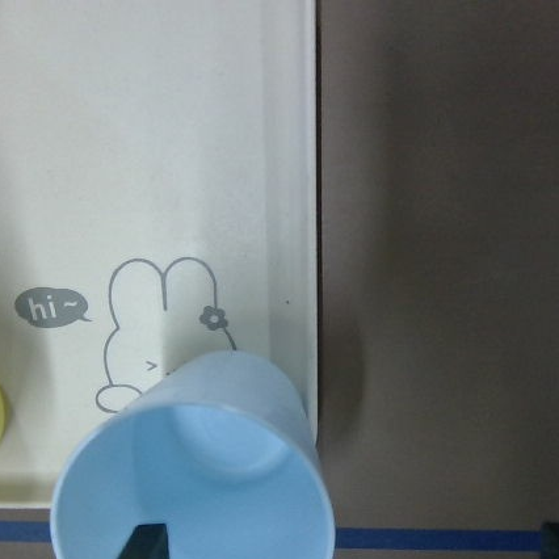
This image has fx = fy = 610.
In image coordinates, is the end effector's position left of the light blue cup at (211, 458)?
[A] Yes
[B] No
B
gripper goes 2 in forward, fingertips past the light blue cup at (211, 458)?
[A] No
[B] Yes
A
